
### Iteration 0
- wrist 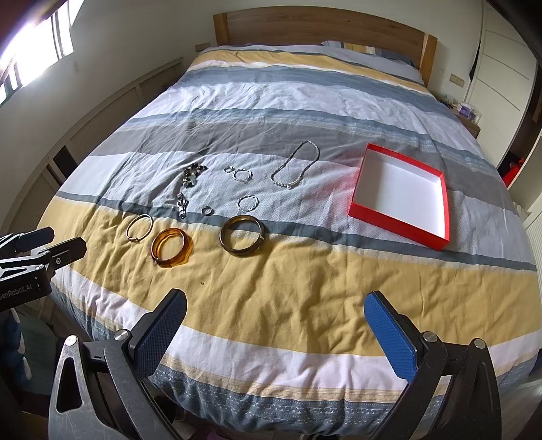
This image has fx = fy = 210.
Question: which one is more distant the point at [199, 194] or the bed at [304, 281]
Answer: the point at [199, 194]


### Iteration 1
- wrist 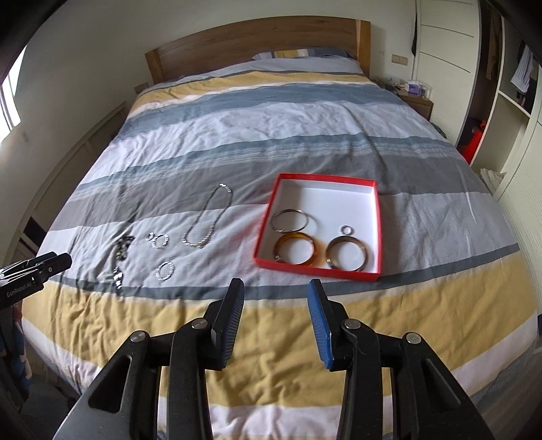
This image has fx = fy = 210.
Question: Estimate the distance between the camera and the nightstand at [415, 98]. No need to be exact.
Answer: 112 centimetres

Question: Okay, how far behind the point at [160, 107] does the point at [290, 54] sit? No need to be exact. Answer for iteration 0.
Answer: 29 centimetres

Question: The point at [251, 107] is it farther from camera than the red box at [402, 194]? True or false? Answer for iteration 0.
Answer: true

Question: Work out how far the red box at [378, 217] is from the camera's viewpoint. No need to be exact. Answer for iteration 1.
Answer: 34 centimetres

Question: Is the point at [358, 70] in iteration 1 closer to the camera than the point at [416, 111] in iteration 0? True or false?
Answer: false

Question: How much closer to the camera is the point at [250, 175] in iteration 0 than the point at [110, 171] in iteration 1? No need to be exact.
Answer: 23 centimetres

